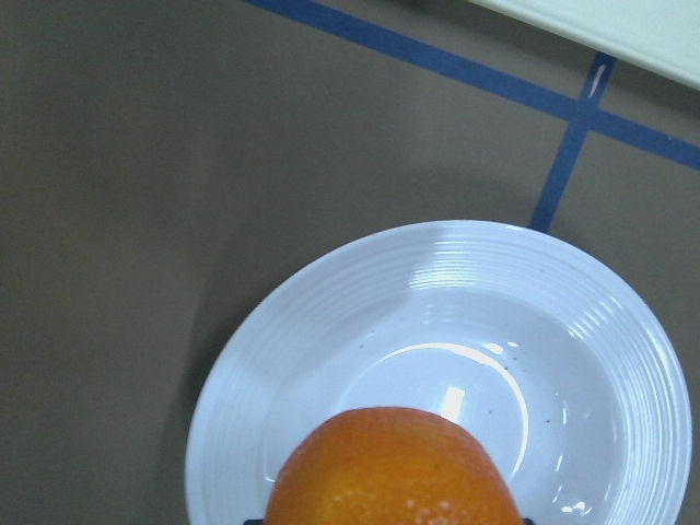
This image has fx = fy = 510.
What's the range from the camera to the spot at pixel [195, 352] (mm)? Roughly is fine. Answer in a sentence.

As far as I can tell, the spot at pixel [195, 352] is 238 mm from the camera.

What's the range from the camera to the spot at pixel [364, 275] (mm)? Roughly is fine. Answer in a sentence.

As far as I can tell, the spot at pixel [364, 275] is 203 mm from the camera.

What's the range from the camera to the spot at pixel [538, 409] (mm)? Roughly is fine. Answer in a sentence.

As far as I can tell, the spot at pixel [538, 409] is 247 mm from the camera.

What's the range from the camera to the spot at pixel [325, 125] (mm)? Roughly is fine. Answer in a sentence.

As far as I can tell, the spot at pixel [325, 125] is 225 mm from the camera.

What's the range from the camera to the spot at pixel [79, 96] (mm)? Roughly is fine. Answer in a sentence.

As far as I can tell, the spot at pixel [79, 96] is 219 mm from the camera.

